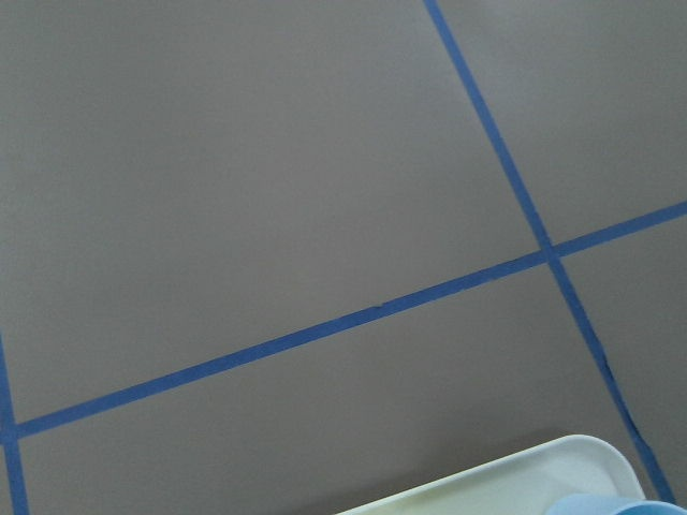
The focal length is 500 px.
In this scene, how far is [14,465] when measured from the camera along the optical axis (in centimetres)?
33.3

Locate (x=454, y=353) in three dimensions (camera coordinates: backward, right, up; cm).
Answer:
(-35.1, 7.8, -6.5)

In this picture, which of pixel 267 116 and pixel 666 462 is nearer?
pixel 666 462

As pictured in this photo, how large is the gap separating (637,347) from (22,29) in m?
0.553

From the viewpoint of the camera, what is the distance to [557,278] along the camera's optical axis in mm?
364

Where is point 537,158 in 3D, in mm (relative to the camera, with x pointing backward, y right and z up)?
(-389, 151, 80)

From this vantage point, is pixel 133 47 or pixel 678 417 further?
pixel 133 47

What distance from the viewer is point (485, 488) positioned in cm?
32.5

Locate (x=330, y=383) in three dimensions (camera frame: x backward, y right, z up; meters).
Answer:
(-0.346, -0.010, -0.085)

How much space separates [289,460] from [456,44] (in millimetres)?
351

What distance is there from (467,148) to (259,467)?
27.9cm

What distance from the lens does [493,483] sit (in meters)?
0.326

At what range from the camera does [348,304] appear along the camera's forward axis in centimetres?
36.0

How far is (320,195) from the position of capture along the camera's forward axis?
38.3 centimetres

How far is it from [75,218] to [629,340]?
416 millimetres

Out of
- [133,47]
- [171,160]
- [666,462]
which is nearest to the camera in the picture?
[666,462]

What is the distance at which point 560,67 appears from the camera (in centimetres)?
41.1

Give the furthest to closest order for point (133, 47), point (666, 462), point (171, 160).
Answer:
point (133, 47)
point (171, 160)
point (666, 462)

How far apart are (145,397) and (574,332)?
0.304 meters

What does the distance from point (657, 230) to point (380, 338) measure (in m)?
0.224

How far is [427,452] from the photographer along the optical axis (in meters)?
0.334

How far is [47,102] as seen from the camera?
40.6 centimetres

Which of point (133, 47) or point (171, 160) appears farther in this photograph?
point (133, 47)
